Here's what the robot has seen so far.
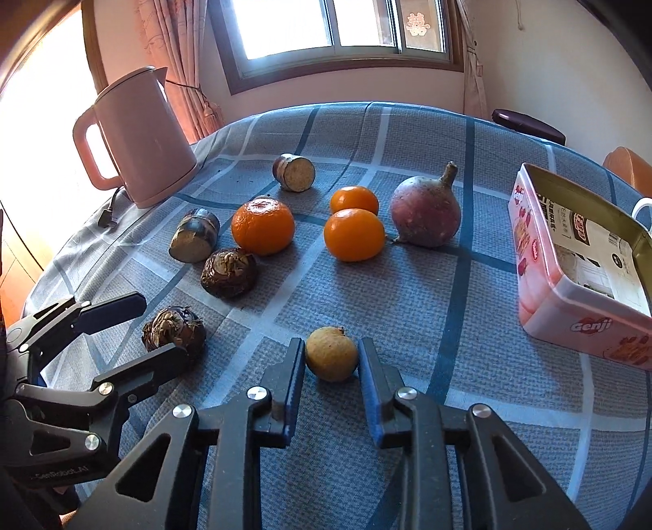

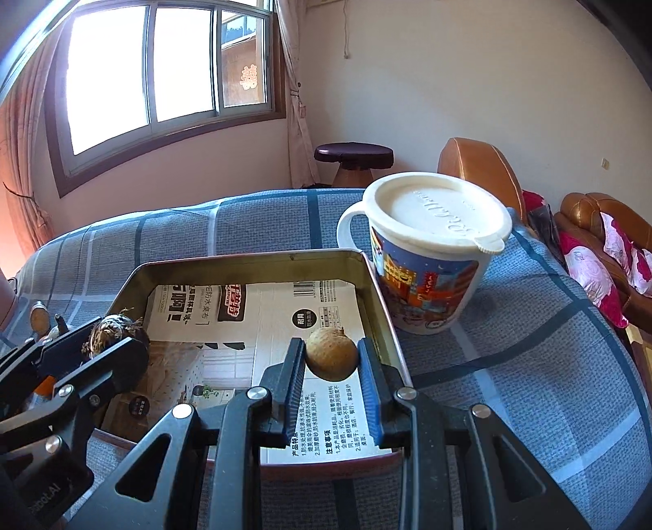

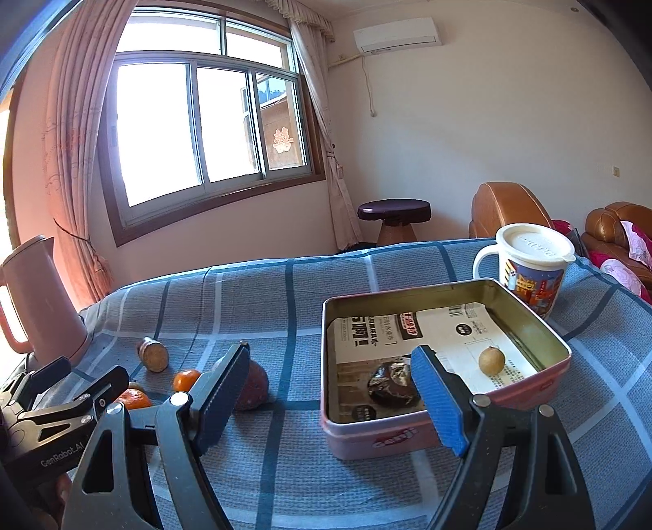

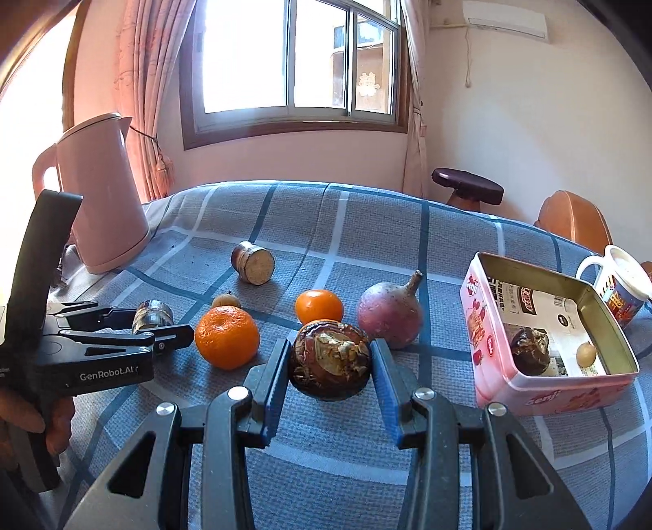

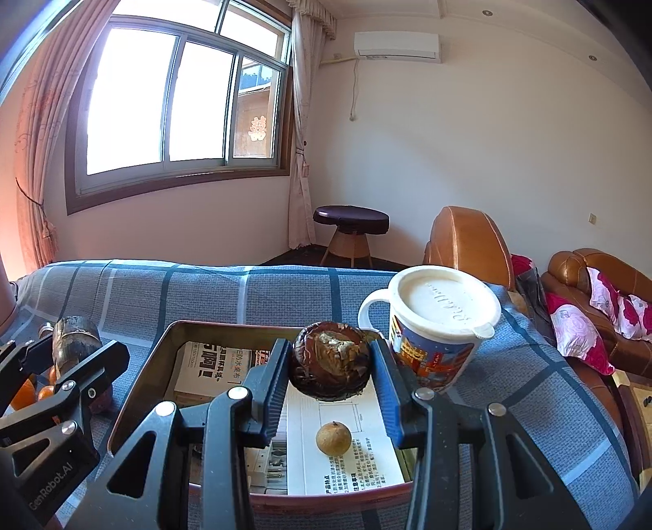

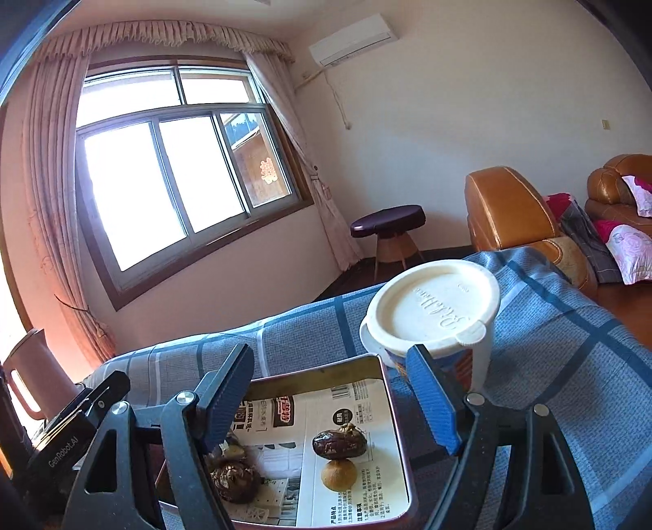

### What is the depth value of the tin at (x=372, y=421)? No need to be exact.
0.19 metres, roughly.

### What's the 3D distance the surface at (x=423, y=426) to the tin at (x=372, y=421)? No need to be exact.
That's roughly 0.05 metres.

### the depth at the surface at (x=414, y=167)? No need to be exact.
I'd estimate 1.96 metres.

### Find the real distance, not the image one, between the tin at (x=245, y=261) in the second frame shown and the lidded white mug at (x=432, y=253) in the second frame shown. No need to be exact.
0.14 metres

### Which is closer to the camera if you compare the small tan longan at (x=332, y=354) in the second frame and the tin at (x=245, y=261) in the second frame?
I'd say the small tan longan.

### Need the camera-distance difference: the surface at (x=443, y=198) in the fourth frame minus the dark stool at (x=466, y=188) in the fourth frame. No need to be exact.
The surface at (x=443, y=198) in the fourth frame is farther by 0.63 metres.

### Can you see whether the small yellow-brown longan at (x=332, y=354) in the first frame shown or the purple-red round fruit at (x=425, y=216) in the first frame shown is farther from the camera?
The more distant is the purple-red round fruit.

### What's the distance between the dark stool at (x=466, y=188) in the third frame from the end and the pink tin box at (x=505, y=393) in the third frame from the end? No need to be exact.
Roughly 1.84 metres.

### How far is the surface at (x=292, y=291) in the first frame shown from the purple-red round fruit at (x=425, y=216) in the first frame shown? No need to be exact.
I'd say 0.10 metres.

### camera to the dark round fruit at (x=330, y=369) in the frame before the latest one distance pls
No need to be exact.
The camera is 0.10 metres from the dark round fruit at (x=330, y=369) in the frame before the latest one.

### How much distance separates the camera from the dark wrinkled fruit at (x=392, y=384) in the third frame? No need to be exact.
Around 0.17 metres.

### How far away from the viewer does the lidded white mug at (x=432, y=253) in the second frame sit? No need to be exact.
0.12 metres from the camera.

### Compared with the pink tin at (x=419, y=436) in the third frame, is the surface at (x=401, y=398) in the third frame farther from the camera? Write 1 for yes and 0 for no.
1

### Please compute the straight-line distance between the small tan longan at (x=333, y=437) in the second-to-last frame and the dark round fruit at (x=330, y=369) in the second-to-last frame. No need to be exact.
Best guess: 0.08 metres.

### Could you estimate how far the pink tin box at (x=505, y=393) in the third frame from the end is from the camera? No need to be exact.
Estimated at 0.12 metres.

